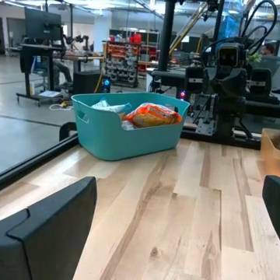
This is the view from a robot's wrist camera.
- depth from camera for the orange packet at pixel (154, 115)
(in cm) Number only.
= 58.8
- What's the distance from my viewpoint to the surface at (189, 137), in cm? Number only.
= 75.5
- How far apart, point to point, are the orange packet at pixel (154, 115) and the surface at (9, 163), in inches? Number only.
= 88.4
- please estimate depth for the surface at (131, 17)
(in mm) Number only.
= 4837
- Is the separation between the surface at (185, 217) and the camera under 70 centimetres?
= Yes
